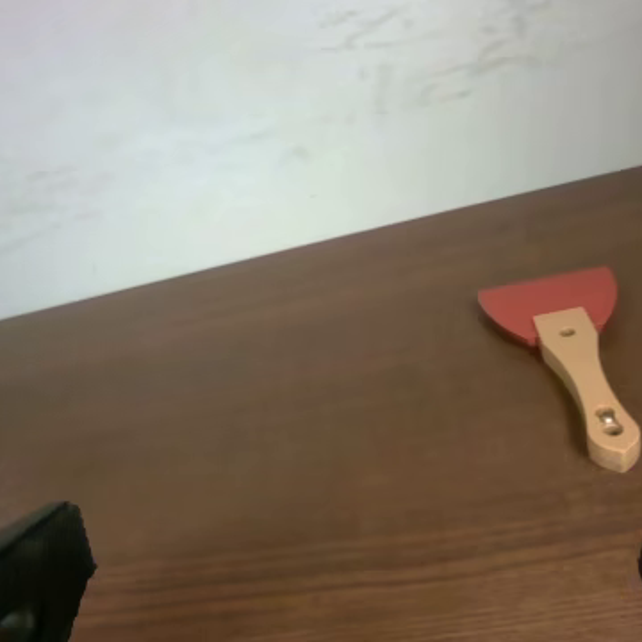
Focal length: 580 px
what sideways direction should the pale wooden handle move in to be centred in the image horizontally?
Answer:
left
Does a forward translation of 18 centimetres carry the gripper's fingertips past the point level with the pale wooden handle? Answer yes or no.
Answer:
no
